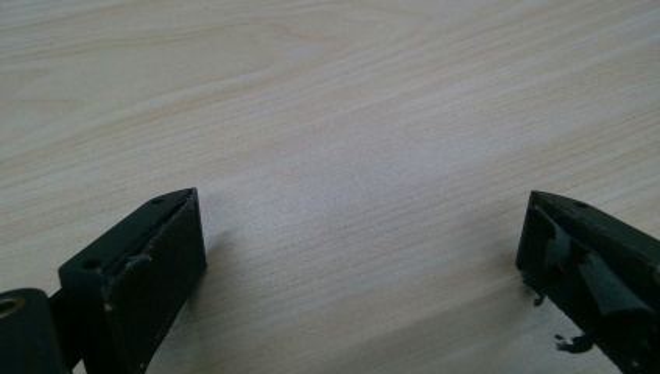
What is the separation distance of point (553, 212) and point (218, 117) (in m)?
0.106

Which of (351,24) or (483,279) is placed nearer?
(483,279)

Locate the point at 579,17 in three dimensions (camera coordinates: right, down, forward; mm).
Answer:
(107, -72, 143)

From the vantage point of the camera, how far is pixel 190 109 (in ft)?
0.404

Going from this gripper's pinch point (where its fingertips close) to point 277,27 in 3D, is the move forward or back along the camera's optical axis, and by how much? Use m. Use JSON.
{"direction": "forward", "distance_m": 0.028}

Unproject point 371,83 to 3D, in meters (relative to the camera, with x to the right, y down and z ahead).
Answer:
(0.016, -0.039, 0.128)

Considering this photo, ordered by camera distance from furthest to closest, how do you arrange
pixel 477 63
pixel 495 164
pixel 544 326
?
pixel 477 63 → pixel 495 164 → pixel 544 326

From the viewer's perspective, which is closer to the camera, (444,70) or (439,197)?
(439,197)

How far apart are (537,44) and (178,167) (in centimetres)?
14.7

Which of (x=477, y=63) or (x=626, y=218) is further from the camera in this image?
(x=477, y=63)

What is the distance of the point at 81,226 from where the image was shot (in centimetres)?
10.4

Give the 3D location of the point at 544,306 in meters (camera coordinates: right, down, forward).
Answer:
(0.058, 0.032, 0.091)

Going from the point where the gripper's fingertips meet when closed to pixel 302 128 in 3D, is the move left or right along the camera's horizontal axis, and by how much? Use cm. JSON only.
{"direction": "left", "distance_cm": 1.9}

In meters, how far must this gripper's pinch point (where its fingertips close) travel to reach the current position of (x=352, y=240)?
0.015

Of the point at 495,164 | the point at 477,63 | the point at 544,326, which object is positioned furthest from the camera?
the point at 477,63

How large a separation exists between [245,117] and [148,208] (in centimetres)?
5.5

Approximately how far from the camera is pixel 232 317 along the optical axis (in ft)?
0.303

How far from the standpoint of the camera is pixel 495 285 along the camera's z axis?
0.094 meters

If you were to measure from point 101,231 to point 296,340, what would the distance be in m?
0.069

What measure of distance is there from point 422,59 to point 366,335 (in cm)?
10.3

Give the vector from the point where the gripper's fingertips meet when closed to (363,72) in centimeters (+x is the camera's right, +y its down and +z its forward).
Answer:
(0.3, -5.2, 1.7)

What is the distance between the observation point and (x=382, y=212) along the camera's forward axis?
105 mm

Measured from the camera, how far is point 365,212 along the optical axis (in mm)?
105

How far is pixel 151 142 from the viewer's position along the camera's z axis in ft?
0.384

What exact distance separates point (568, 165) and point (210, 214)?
118mm

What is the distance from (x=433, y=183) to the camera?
109 millimetres

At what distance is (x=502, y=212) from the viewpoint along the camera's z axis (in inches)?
4.11
